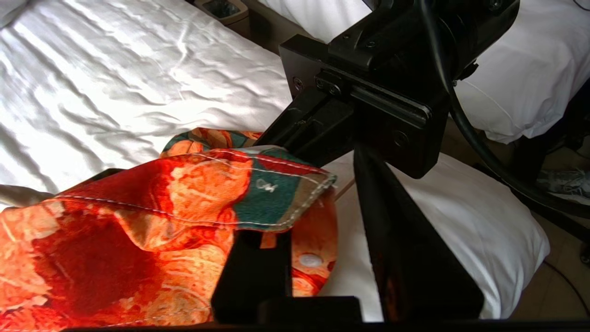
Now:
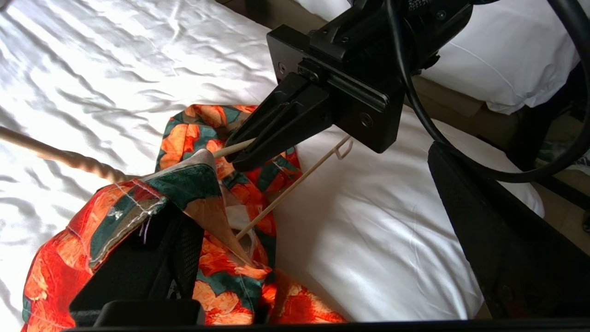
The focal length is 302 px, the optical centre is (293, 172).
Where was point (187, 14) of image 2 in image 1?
[195, 37]
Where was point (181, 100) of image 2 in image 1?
[187, 124]
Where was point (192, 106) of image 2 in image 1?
[198, 128]
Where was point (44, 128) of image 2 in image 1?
[45, 149]
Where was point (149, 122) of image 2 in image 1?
[153, 146]
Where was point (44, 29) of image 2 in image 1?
[51, 47]
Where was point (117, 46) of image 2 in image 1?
[123, 66]
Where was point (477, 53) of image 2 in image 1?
[477, 84]
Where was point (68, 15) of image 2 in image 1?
[76, 34]
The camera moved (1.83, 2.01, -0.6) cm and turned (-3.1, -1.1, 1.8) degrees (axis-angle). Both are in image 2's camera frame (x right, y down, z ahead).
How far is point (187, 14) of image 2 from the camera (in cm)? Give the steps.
In image 1: (195, 37)
Lens distortion: small
Corrected for the turn = (195, 37) rotated by (3.1, 1.1, -1.8) degrees = (194, 21)
Parallax in x = 194 − 187 = 7 px, too small to triangulate
Depth ≈ 62.3 cm
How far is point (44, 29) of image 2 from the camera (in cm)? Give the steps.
In image 1: (51, 47)
Lens distortion: small
Corrected for the turn = (51, 47) rotated by (3.1, 1.1, -1.8) degrees = (51, 37)
Parallax in y = 37 − 29 = 8 px, too small to triangulate
Depth ≈ 60.4 cm
